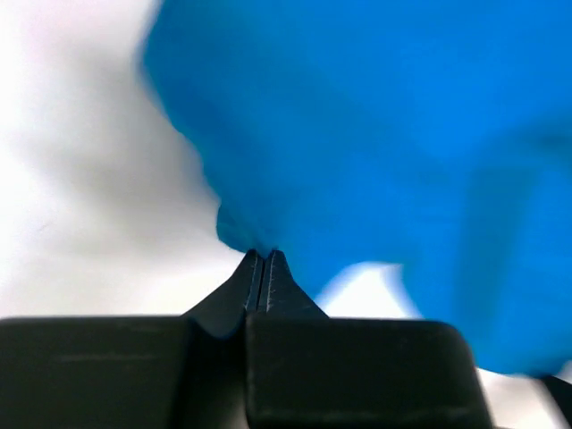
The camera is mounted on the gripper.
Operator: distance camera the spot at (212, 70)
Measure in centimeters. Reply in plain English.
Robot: It's roughly 15.0 centimeters from the lens.
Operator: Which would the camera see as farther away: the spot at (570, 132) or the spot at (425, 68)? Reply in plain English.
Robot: The spot at (570, 132).
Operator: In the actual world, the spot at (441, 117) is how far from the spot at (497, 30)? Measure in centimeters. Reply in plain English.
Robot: Best guess: 4.4 centimeters.
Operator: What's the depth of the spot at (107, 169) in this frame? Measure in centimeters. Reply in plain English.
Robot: Roughly 16.9 centimeters from the viewpoint.
